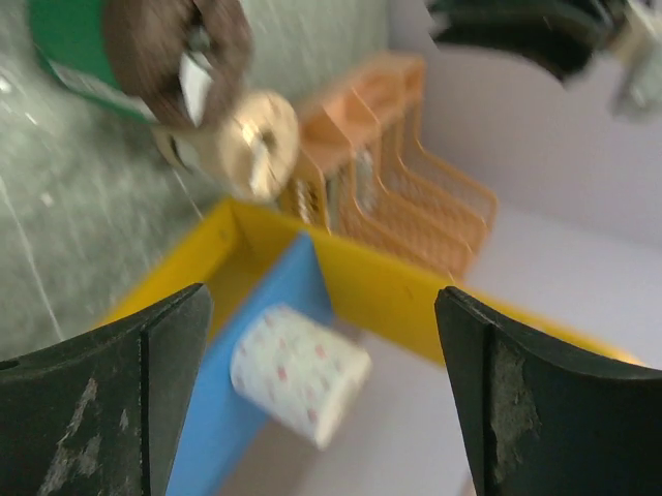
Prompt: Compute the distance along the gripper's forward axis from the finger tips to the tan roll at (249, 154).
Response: approx. 219 millimeters

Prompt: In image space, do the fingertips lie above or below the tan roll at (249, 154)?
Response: below

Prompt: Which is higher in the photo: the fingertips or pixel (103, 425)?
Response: the fingertips

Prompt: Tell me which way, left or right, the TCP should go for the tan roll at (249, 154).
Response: left

